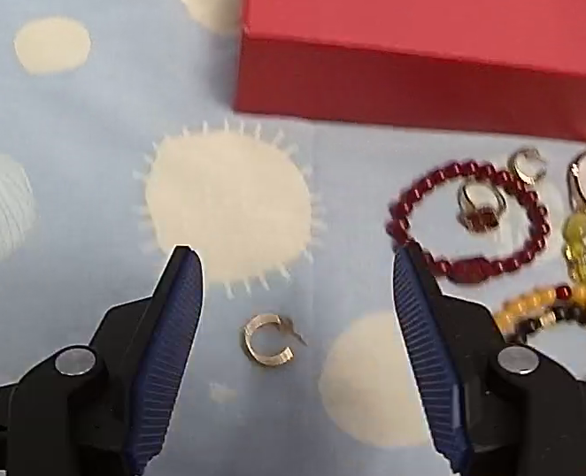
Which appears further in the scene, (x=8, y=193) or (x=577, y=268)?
(x=577, y=268)

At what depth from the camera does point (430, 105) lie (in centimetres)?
20.3

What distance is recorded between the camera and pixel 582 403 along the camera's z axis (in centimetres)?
7.0

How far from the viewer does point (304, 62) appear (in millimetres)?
179

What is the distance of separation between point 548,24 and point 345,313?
201 mm

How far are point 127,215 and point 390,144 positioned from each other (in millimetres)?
107

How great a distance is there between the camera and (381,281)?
0.642ft

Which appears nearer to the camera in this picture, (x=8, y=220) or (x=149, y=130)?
(x=8, y=220)

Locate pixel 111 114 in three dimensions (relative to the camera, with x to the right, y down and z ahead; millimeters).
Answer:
(-71, -46, 202)

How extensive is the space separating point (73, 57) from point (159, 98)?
4.4cm

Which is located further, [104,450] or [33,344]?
[33,344]

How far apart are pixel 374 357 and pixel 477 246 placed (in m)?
0.06

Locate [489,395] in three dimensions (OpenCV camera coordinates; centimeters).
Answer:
(3.0, 2.6, 7.9)

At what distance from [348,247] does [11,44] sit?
16.6 centimetres

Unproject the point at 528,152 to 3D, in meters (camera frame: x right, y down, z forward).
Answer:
(0.105, -0.034, 0.225)

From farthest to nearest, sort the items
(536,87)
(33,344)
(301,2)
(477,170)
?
1. (301,2)
2. (477,170)
3. (536,87)
4. (33,344)

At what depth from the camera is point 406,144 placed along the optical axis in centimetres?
21.8

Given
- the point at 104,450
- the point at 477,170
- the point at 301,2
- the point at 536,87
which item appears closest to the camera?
the point at 104,450

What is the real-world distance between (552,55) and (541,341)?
0.15 meters

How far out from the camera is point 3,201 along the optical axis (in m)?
0.18

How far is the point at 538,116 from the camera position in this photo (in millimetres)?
210

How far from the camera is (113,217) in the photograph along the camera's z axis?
18.7cm

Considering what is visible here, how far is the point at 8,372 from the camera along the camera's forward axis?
6.30 inches
